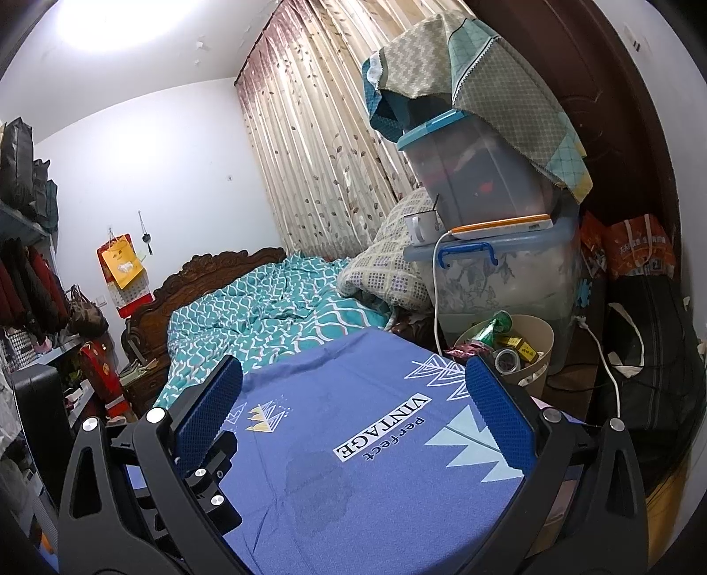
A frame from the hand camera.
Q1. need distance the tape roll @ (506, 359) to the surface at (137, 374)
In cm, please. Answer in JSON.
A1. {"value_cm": 227.8}

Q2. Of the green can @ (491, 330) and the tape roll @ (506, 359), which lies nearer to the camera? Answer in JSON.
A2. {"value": "tape roll"}

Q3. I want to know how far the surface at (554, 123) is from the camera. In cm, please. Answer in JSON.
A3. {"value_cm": 37.2}

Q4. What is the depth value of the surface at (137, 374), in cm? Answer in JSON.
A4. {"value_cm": 151.2}

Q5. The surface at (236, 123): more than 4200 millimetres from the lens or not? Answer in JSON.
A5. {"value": false}

